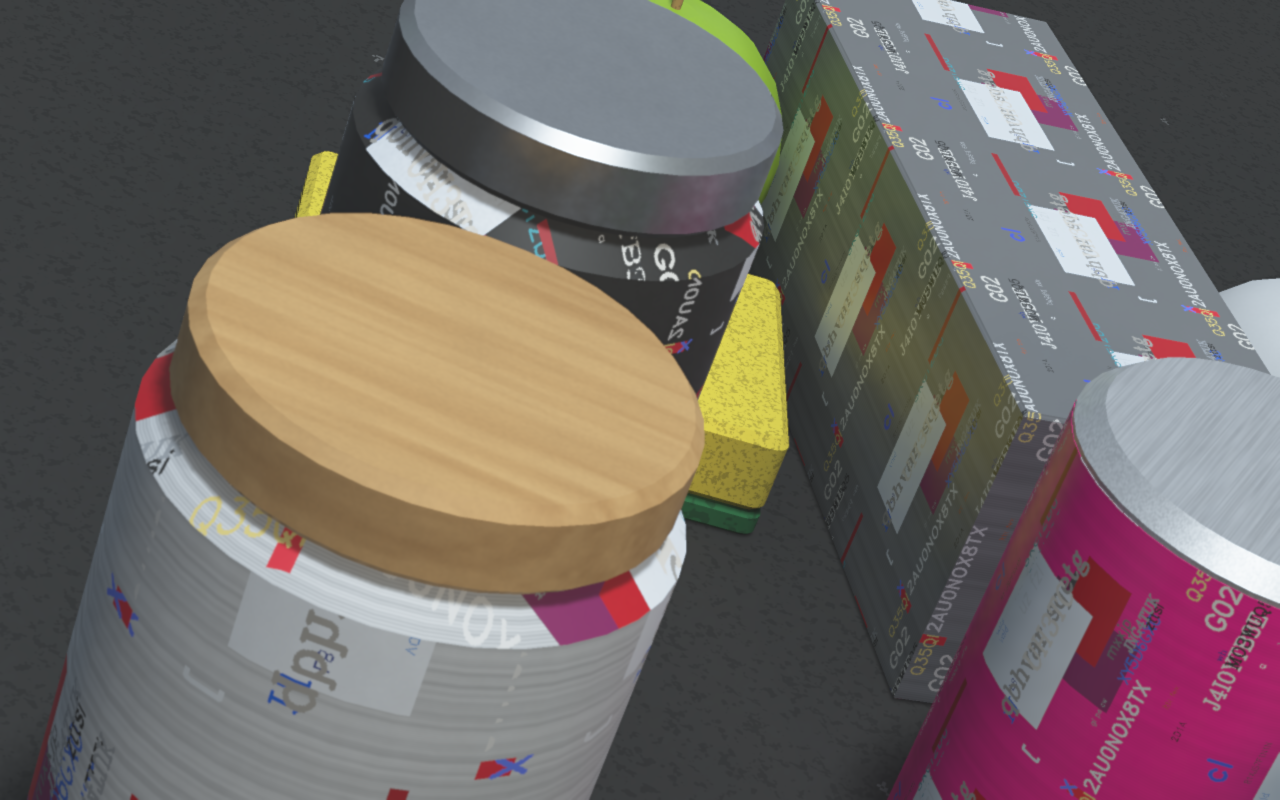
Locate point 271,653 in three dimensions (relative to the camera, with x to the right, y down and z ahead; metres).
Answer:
(-0.049, 0.034, 0.384)

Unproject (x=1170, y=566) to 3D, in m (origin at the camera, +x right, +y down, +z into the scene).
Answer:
(0.084, 0.026, 0.461)

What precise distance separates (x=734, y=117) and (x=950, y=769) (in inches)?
4.76

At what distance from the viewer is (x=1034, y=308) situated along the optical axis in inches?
23.41

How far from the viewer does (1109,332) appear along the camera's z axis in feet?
1.956

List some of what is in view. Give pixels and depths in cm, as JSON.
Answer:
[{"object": "jar", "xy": [378, 530], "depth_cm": 37.5}]

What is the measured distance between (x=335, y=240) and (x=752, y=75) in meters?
0.102

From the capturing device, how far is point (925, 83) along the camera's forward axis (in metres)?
0.675

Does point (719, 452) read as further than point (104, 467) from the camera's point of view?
Yes

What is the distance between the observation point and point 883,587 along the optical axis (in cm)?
60.4

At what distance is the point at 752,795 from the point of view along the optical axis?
21.66 inches

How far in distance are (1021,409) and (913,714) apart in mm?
72

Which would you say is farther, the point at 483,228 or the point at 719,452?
the point at 719,452

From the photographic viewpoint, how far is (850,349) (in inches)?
25.28

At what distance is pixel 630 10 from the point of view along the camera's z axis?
49.9cm

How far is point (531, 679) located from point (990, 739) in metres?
0.131

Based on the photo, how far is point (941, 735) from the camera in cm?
51.0

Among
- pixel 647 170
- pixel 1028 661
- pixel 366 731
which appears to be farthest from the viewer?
pixel 1028 661
